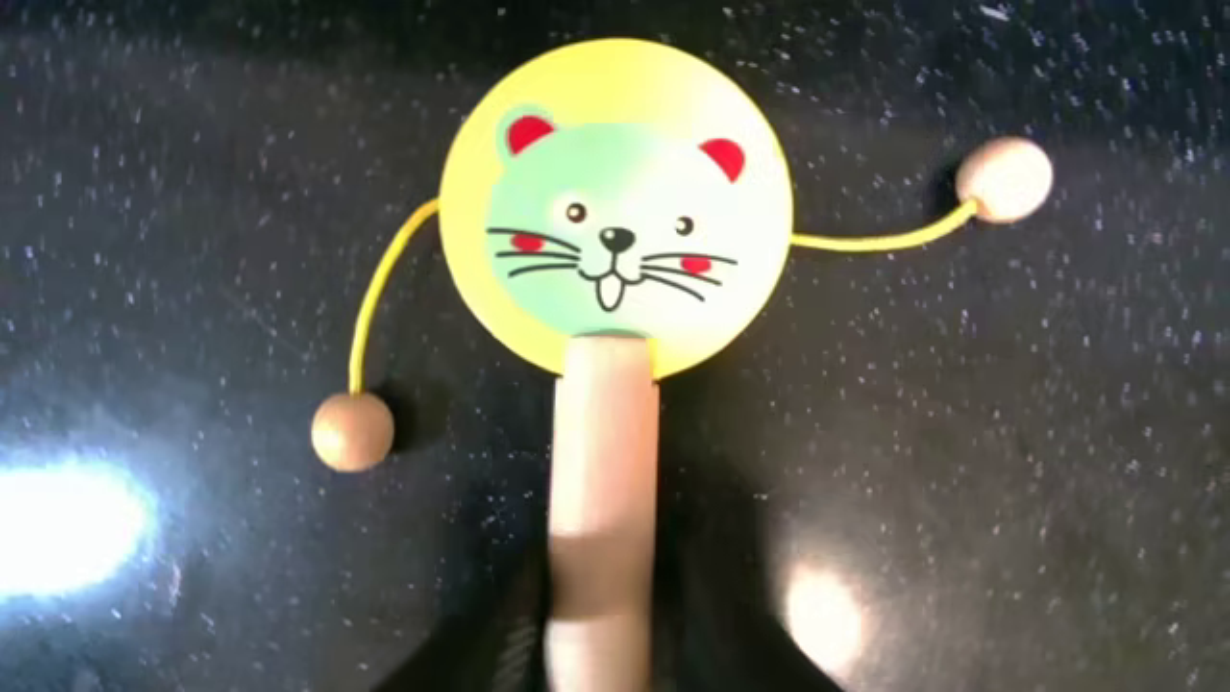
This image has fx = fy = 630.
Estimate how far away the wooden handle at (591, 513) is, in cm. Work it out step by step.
Actual span ~ 1.4 cm
Opposite edges: (550, 512), (654, 516)
Span in the image = sqrt((654 - 550)**2 + (516 - 512)**2) = 104 px
Distance = focal length * actual span / span in the image = 630 * 1.4 / 104 = 8.5 cm
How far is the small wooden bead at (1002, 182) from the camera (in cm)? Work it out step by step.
Actual span ~ 1.1 cm
Opposite edges: (978, 206), (1038, 147)
Span in the image = sqrt((1038 - 978)**2 + (206 - 147)**2) = 84 px
Distance = focal length * actual span / span in the image = 630 * 1.1 / 84 = 8.2 cm
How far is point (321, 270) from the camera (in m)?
0.10
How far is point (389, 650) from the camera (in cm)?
10.0
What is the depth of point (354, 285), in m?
0.10
